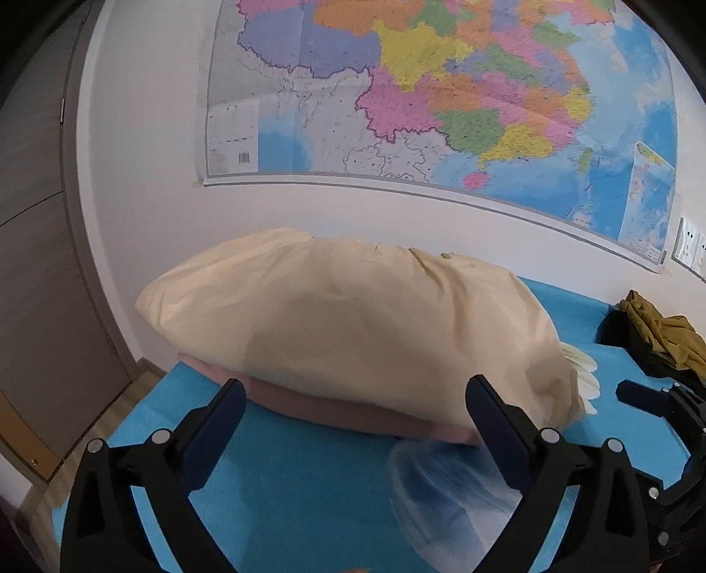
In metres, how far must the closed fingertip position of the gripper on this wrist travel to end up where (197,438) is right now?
0.08

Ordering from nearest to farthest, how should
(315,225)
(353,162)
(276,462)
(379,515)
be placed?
(379,515) → (276,462) → (353,162) → (315,225)

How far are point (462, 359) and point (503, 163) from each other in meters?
0.27

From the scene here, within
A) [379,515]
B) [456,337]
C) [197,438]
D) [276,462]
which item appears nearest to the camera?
[197,438]

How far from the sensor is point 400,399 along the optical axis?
18.8cm

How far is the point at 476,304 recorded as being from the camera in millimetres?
219

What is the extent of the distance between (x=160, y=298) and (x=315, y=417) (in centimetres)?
25.0

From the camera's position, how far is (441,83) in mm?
250

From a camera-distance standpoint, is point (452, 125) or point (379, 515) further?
point (452, 125)

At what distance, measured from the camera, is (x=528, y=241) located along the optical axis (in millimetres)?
328

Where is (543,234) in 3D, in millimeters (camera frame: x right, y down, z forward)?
(274, -99, 314)

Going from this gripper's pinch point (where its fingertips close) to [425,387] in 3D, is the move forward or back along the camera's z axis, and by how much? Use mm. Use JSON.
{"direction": "forward", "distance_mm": 59}

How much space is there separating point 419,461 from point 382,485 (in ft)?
0.12

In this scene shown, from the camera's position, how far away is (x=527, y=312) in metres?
0.25

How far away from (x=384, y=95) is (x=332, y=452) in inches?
16.03

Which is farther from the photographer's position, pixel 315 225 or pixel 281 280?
pixel 315 225

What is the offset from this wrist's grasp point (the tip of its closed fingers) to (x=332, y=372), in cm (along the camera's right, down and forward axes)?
(-1.6, 1.8, 7.0)

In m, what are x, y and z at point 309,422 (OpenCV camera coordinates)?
(-0.035, 0.097, 0.204)

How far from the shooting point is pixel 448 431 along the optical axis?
183 millimetres

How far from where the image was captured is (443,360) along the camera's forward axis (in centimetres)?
19.5

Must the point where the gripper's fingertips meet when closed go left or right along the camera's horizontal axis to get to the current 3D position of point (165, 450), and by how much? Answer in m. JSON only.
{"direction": "left", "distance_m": 0.053}

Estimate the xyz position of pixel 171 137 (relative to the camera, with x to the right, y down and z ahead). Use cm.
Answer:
(-37.5, -34.2, 38.9)

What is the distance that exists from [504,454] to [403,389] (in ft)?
0.39

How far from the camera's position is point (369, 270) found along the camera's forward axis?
0.26 metres

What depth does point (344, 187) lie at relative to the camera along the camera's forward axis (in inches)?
14.80

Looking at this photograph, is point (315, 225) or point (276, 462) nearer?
point (276, 462)

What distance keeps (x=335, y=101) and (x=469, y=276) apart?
0.30m
